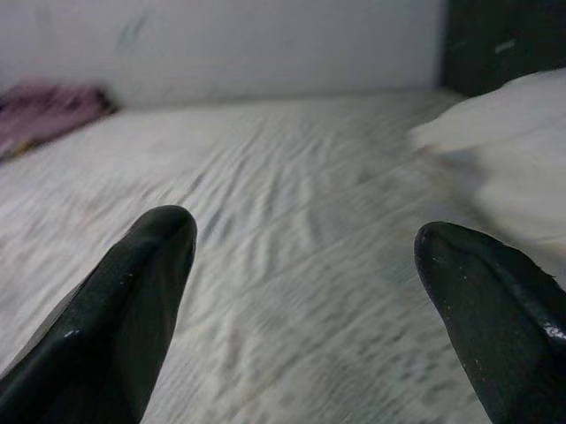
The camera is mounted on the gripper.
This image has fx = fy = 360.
Input: What's the z-distance of the surface at column 540, row 285 from the camera, in inches? Reply in plain English.
Output: Roughly 2.5 inches.
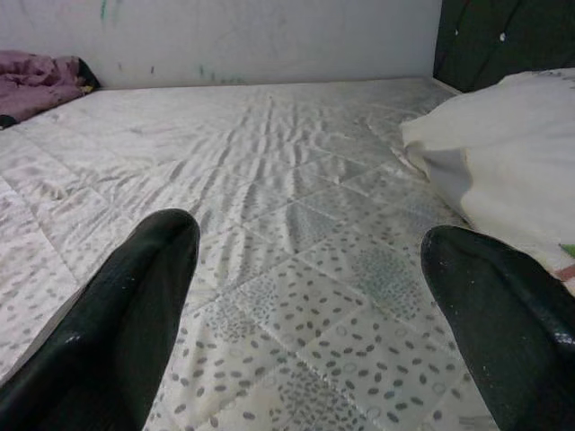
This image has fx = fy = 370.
Input: What's the z-distance of the surface at column 362, row 368 from the camera, in inches? Reply in plain English.
Output: Roughly 11.3 inches.
